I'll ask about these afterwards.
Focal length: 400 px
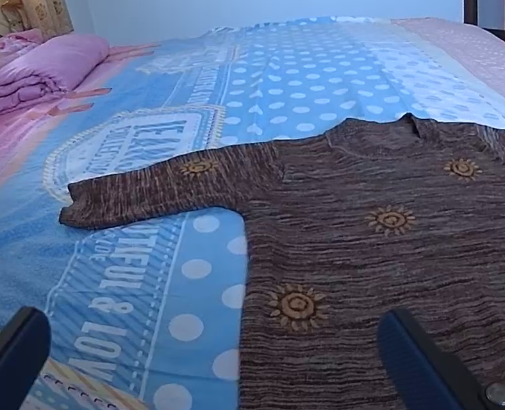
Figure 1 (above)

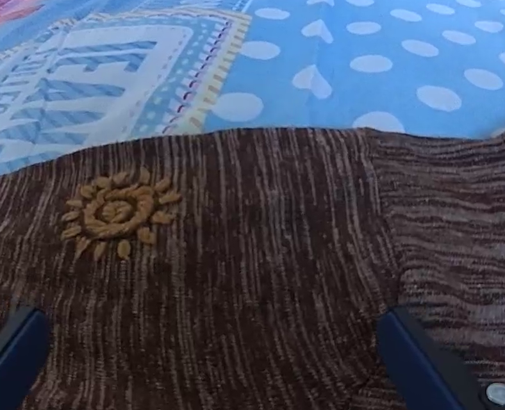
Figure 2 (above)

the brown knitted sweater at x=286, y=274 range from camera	14.1 cm
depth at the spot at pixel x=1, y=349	7.4 cm
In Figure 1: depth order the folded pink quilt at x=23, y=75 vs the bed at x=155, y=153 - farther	The folded pink quilt
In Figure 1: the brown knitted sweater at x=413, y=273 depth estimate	34.3 cm
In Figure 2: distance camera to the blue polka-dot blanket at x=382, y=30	29.6 cm
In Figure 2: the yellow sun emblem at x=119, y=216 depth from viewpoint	16.1 cm
